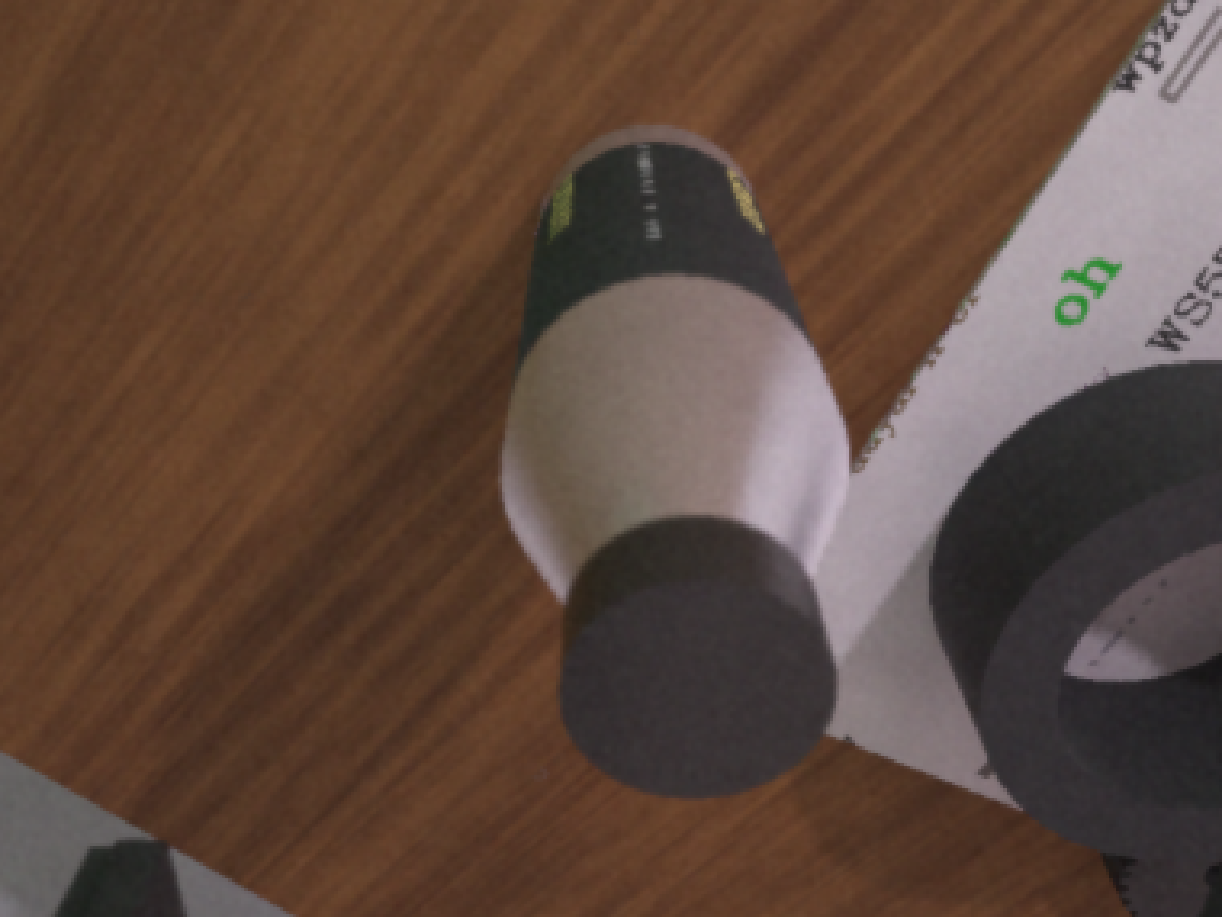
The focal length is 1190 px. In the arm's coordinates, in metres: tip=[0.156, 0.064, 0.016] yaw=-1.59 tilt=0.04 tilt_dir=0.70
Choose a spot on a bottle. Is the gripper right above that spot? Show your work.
Bottle: pixel (673, 471)
Where the gripper would land: (683, 773)
Error right in the image ≈ -0.001 m
Error up in the image ≈ 0.026 m
Image right, in the arm's axes = (cos(yaw), sin(yaw)) = (cos(-1.59), sin(-1.59)) = (-0.019, -1.000)
Image up, in the arm's axes = (-sin(yaw), cos(yaw)) = (1.000, -0.019)
Move = error right × image right + error up × image up = -0.001 × (-0.019, -1.000) + 0.026 × (1.000, -0.019) = (0.026, 0.001) m
Target = tip + move = (0.156, 0.064) + (0.026, 0.001) = (0.182, 0.065) m
Length of the move = √(0.026² + 0.001²) = 0.026 m
Lined up (within 0.02 m)? 0.026 ≥ 0.02, so no
